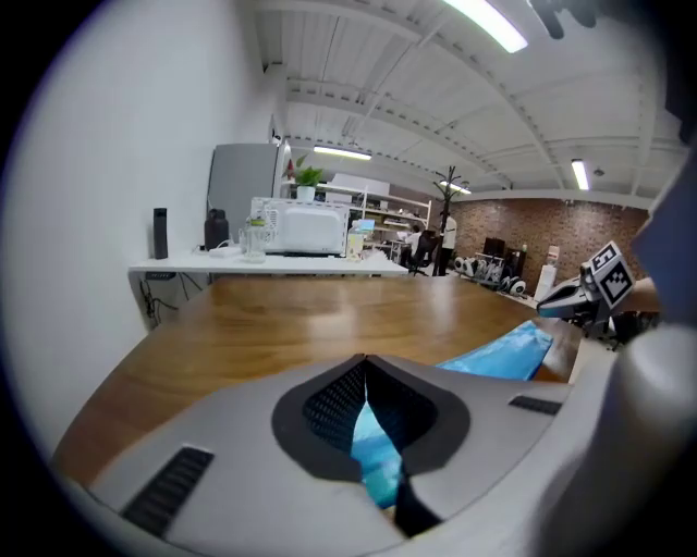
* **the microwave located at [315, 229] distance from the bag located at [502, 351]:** 76.5 centimeters
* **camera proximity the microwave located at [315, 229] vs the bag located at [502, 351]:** the bag
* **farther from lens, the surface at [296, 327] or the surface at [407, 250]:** the surface at [407, 250]
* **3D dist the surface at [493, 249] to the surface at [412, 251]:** 231.6 centimeters
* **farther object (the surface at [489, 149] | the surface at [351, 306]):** the surface at [489, 149]
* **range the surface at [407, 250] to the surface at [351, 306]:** 340.3 centimeters
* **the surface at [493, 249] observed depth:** 354.2 centimeters
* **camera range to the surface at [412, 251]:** 347.6 centimeters
